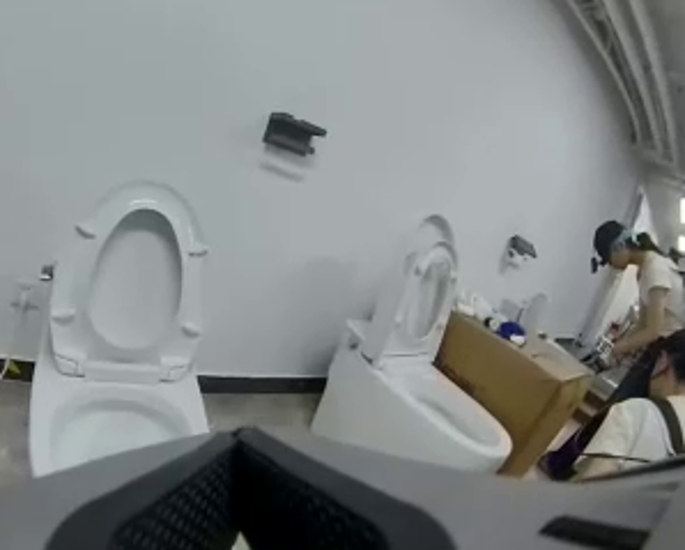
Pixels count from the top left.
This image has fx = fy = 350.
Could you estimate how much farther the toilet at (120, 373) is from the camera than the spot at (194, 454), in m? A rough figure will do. approximately 0.54 m
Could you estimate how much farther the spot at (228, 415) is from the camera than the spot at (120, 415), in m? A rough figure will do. approximately 0.60 m
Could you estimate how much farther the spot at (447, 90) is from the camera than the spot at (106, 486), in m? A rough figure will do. approximately 1.39 m
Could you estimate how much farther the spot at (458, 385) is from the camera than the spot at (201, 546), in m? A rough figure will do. approximately 1.30 m
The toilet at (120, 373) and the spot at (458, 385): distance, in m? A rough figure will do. approximately 1.21 m
